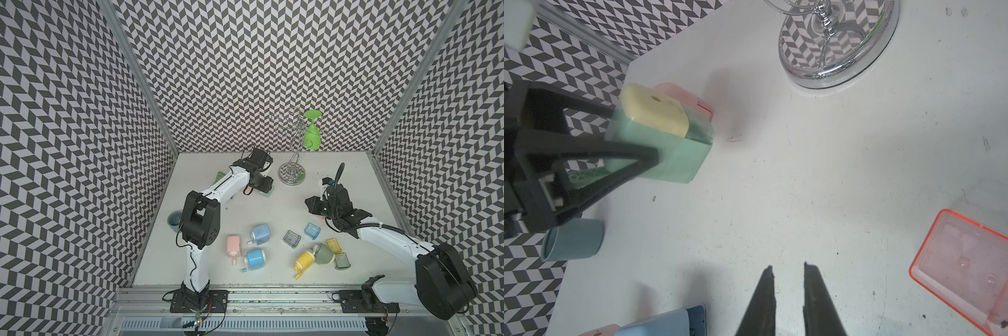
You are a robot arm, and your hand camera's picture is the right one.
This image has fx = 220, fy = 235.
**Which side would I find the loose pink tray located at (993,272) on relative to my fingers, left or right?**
From the hand's current position, the loose pink tray located at (993,272) is to the right.

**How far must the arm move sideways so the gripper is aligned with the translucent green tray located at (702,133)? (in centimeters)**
The horizontal offset in the image from the tool tip to the translucent green tray located at (702,133) is 7.3 cm to the left.

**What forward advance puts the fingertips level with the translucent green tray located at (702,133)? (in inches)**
Along where the gripper points, the separation between its tips and the translucent green tray located at (702,133) is 5.4 in.

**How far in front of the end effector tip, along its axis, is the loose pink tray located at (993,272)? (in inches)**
The approach-axis offset between the TCP and the loose pink tray located at (993,272) is 1.3 in.

